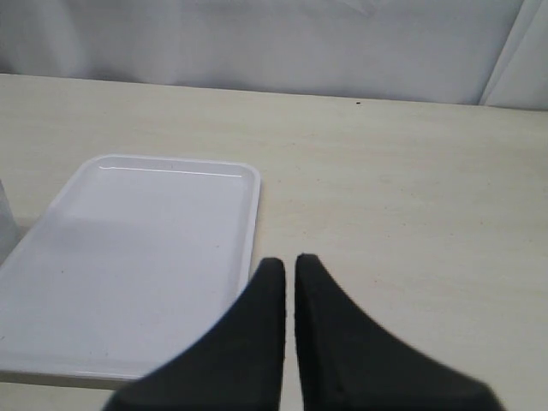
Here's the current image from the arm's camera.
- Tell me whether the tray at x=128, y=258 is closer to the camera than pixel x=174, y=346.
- No.
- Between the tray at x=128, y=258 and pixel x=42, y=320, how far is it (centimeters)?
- Approximately 8.3 centimeters.
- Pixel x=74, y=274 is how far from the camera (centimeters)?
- Approximately 36.8 centimeters.
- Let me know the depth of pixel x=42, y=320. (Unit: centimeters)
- Approximately 32.8 centimeters.
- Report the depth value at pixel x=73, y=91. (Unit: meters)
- Approximately 0.688 meters.
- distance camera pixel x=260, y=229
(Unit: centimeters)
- Approximately 43.1 centimeters.
